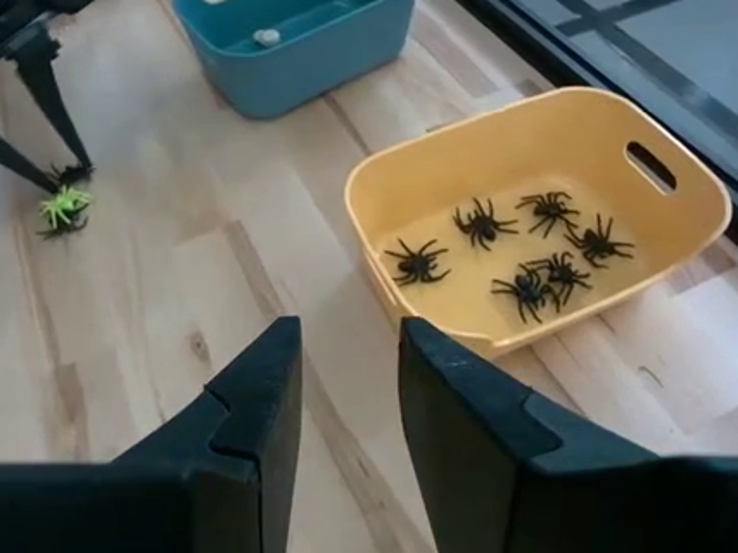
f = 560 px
Q: To centre the small black spider at x=481, y=225 in the shot, which way should the camera pan, right or left? Return JSON.
A: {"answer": "right"}
Q: A lid slides in horizontally and hides the small black spider at x=481, y=225 only after hiding the black spider decoration at x=597, y=247. From which side of the image does it enter: left or right? Return JSON.
A: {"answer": "right"}
Q: If this image were displayed mirrored, would the black spider decoration at x=597, y=247 show up on the left or right half? Return JSON.
A: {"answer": "left"}
